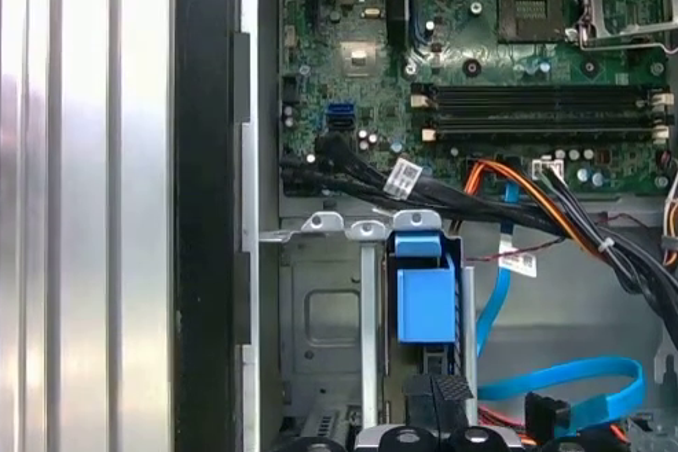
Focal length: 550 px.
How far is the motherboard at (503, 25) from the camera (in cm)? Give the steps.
Physical size ≈ 23.6 cm
Opposite edges: (283, 25), (671, 25)
Size in pixels = 671 − 283 = 388 px
Distance from the camera = focal length × physical size / size in pixels = 550 × 23.6 / 388 = 33.5 cm
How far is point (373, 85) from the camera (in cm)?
34.2
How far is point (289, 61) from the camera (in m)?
0.342
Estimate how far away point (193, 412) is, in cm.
17.8
